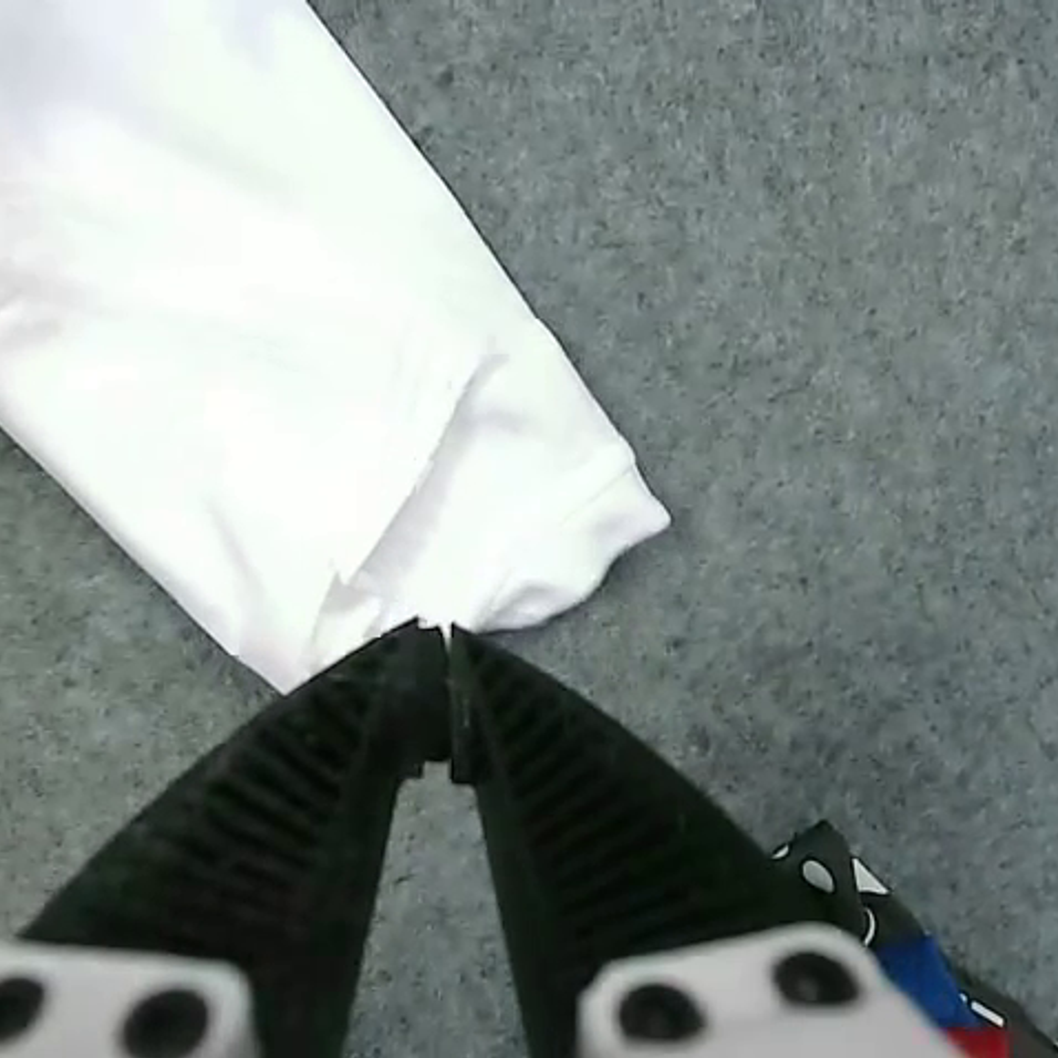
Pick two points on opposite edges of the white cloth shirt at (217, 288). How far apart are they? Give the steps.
Real size ≈ 12.5 cm
Edges: (46, 471), (385, 111)
Size in pixels = sqrt((385 - 46)^2 + (471 - 111)^2) = 494 px
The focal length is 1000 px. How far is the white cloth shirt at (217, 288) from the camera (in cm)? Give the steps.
Distance from the camera = focal length * real size / size in pixels = 1000 * 12.5 / 494 = 25.3 cm
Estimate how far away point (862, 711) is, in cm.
31.2
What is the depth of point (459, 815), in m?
0.289
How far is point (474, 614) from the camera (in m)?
0.276
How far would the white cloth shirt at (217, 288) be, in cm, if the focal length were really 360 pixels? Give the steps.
Distance from the camera = focal length * real size / size in pixels = 360 * 12.5 / 494 = 9.1 cm
